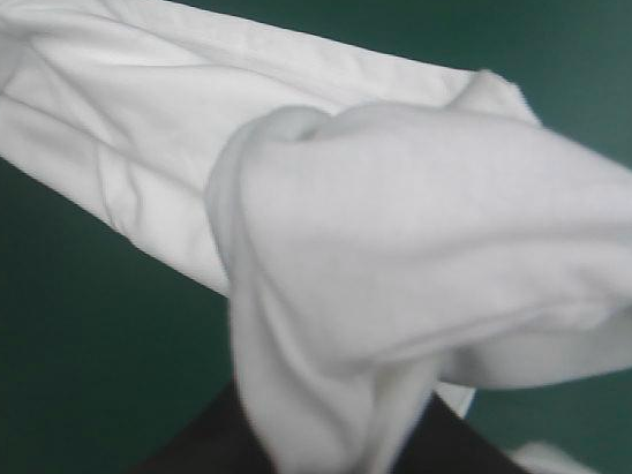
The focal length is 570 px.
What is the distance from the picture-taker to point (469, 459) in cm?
7.2

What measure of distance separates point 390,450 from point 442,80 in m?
0.22

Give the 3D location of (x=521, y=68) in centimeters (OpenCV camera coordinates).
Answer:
(9.1, -7.5, 25.0)

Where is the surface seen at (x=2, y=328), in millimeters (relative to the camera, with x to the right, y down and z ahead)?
(-214, 62, 398)

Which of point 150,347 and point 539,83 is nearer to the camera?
point 539,83

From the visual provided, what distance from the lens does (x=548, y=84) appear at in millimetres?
245

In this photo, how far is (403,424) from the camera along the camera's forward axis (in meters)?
0.08

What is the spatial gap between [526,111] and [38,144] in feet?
0.94

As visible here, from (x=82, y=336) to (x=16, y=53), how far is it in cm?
17.5

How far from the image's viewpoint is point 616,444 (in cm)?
23.9

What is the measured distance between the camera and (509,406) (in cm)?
25.5

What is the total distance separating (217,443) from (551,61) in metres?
0.23

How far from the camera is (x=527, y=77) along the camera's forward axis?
24.9 cm

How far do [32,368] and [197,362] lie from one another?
135 mm

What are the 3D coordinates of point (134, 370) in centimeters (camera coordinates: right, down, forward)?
(-10.9, 8.0, 35.0)

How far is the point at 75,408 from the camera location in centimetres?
37.1

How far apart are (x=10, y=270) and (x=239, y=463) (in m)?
0.38

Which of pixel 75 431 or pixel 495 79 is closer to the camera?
pixel 495 79

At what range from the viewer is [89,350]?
1.200 feet

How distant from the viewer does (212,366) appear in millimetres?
322
